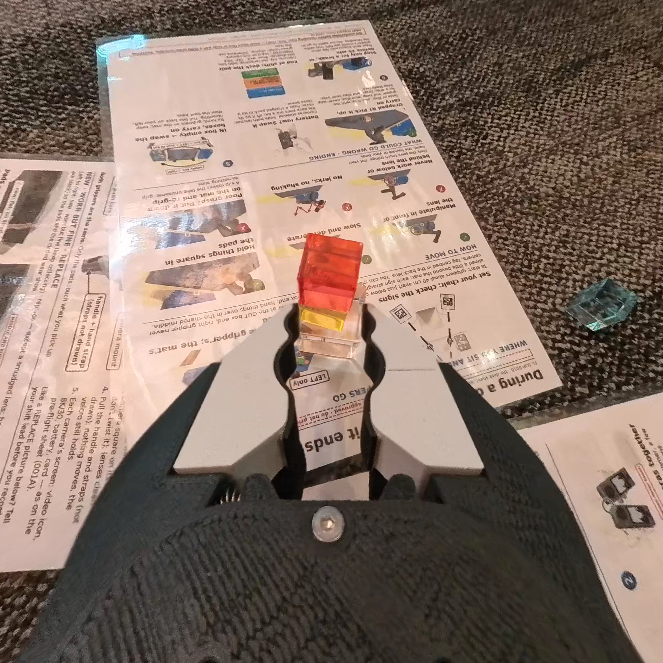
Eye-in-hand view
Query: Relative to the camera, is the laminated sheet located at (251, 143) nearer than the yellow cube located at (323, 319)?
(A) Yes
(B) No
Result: B
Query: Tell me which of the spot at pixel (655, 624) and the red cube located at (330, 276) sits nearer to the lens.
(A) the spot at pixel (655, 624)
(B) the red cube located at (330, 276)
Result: B
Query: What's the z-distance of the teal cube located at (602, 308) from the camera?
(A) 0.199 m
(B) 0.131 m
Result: A
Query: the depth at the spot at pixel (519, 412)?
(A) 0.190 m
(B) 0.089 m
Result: A
